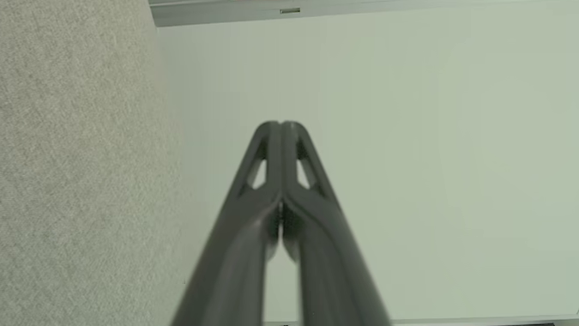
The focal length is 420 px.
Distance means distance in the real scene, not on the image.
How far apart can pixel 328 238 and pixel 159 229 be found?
1.072 feet

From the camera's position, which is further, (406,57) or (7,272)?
(406,57)

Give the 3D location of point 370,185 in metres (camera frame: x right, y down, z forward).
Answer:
(0.177, 0.047, 0.929)

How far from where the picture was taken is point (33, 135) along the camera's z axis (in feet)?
0.676

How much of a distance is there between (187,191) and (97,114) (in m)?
0.197

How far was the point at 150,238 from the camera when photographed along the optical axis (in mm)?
351

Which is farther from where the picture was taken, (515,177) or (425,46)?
(515,177)

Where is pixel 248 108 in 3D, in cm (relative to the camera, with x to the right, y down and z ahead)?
(-8.1, -10.9, 81.7)

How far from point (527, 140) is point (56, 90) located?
855 mm

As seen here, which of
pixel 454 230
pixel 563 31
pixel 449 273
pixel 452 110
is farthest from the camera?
pixel 449 273

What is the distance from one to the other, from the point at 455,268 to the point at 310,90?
0.615m

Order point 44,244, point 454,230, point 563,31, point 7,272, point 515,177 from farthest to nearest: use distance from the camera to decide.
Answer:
point 454,230 → point 515,177 → point 563,31 → point 44,244 → point 7,272

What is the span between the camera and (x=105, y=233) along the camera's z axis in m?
0.277

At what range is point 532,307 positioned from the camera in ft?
3.829

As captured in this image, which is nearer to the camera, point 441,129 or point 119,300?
point 119,300

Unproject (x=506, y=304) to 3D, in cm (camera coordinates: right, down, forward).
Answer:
(57.0, 36.8, 116.4)

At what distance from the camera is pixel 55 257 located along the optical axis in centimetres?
22.6

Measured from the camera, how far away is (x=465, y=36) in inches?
28.03

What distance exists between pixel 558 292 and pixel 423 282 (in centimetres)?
34.5

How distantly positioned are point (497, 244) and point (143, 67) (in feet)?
3.128

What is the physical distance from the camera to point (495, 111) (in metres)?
0.801

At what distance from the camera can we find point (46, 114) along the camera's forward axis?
0.709 feet

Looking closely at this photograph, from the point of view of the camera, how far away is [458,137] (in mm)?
842
